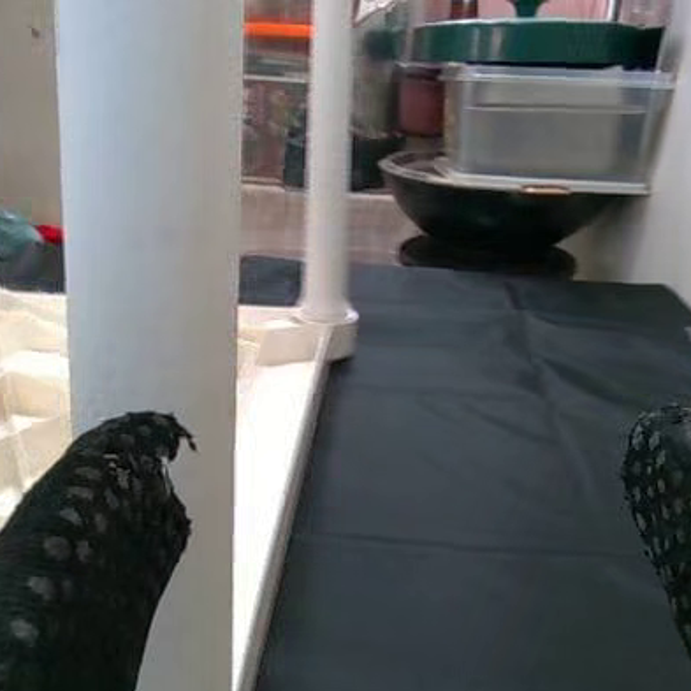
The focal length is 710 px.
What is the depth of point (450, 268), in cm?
101.6
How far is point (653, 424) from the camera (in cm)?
9.2
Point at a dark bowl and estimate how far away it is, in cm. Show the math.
Location: (514, 220)
Opposite edges: (389, 185), (575, 230)
Apparent size = sqrt((575 - 389)**2 + (230 - 185)**2) = 191 px
Physical size ~ 28.7 cm
Distance = focal length * physical size / apparent size = 710 * 28.7 / 191 = 106.7 cm
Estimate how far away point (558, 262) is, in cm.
102.7
